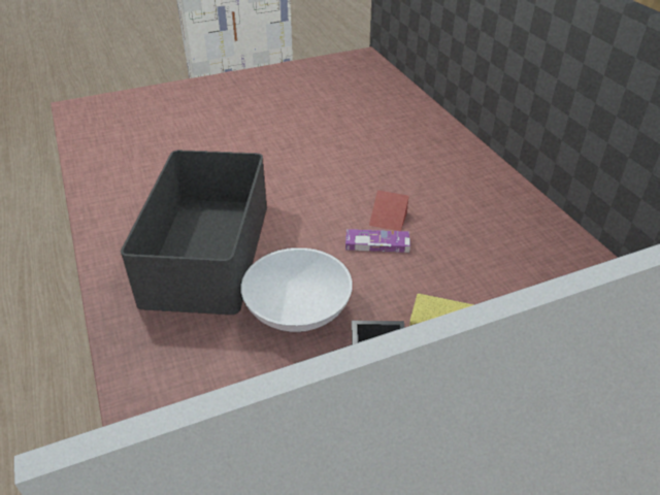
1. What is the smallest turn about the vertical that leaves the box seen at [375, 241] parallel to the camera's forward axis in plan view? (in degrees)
86
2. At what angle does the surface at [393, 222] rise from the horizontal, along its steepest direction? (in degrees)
34
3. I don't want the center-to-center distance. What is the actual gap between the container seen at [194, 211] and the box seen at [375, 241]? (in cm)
14.4
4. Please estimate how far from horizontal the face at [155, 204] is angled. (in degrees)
90
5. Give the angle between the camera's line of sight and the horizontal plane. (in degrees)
41
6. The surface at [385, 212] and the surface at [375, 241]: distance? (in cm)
7.8
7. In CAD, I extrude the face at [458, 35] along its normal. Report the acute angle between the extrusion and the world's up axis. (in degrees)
90
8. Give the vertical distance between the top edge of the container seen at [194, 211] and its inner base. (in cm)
10.2
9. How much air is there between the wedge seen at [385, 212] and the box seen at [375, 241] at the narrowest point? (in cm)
1.6
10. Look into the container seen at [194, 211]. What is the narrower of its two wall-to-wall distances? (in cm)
15.0
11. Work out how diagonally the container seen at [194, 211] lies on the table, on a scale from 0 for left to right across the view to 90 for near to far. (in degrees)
85
